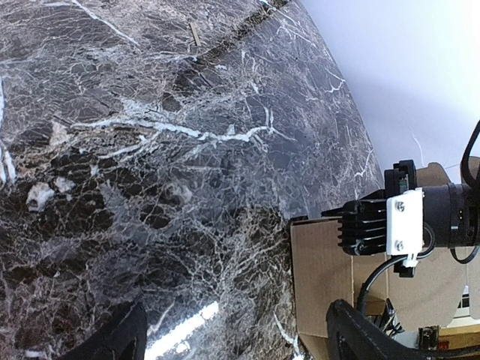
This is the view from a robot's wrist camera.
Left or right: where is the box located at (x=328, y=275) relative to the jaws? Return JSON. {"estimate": "right"}
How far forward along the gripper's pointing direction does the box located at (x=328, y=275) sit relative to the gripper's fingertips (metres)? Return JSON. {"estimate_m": 0.088}
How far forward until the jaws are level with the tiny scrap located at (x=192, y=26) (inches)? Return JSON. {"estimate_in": 7.7}
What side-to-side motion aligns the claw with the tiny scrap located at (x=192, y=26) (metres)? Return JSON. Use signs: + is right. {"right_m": -0.044}
